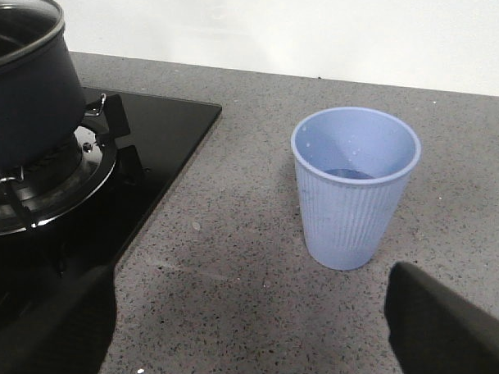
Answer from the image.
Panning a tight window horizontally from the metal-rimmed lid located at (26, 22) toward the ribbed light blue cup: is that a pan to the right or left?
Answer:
right
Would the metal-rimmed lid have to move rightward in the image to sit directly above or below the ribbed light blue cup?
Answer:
yes
